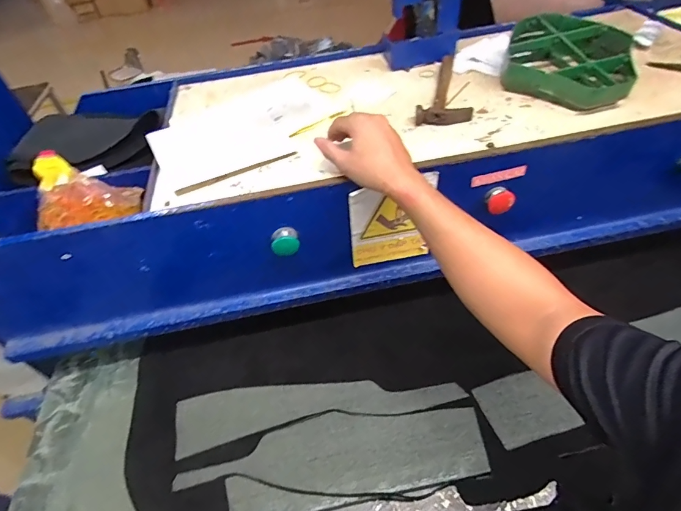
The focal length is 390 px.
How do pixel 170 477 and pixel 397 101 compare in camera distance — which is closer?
pixel 170 477

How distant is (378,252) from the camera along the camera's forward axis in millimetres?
659

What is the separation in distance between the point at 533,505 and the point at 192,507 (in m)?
0.481

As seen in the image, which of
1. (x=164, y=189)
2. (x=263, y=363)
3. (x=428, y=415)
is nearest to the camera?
(x=164, y=189)

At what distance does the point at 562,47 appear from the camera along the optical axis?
2.155ft

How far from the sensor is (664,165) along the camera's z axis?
2.263 ft

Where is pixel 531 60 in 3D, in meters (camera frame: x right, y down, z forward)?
(0.358, -0.366, 0.736)

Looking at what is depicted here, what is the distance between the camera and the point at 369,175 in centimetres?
49.1

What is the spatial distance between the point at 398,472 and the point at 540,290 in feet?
1.114

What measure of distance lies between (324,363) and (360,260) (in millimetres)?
190

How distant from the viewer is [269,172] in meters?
0.587

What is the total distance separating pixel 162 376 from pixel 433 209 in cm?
53.7

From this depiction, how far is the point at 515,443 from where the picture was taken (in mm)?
579

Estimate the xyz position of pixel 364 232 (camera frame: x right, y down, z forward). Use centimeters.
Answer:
(3.7, -3.6, 60.9)

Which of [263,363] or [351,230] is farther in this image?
[263,363]

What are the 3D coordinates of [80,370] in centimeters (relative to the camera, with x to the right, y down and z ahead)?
(-47.9, 21.2, 72.2)

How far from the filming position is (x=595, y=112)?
2.050 ft

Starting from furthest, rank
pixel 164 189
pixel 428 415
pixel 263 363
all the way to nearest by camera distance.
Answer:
1. pixel 263 363
2. pixel 428 415
3. pixel 164 189

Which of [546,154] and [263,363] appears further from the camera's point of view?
[263,363]

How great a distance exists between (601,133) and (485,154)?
188mm

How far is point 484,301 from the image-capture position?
448 mm

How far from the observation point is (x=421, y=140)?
0.622 m

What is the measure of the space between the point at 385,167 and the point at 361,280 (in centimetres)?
23.9
